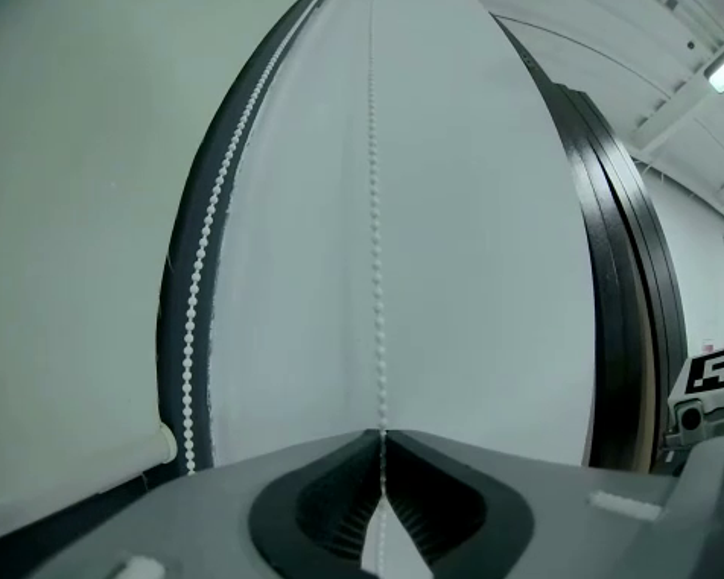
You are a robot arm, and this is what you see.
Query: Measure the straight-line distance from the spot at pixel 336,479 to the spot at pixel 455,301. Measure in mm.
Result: roughly 115 mm
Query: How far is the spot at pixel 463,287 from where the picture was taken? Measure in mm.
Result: roughly 137 mm
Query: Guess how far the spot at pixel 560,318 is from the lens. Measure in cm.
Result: roughly 11.8 cm
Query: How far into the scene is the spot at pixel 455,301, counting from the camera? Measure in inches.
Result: roughly 5.3 in
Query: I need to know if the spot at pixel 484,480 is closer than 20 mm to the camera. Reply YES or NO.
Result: NO
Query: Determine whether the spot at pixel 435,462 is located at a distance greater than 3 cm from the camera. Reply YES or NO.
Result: YES
